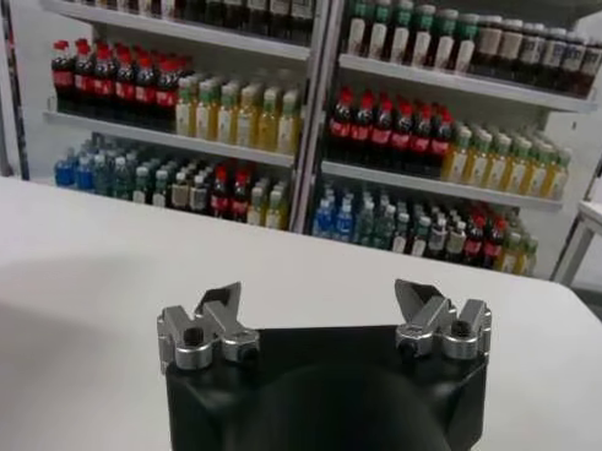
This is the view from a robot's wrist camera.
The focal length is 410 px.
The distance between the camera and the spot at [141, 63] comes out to 1.4 metres.
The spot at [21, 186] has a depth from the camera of 0.7 metres.
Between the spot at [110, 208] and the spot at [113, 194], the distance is 1.0 metres.
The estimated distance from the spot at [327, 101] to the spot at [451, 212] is 0.7 metres.
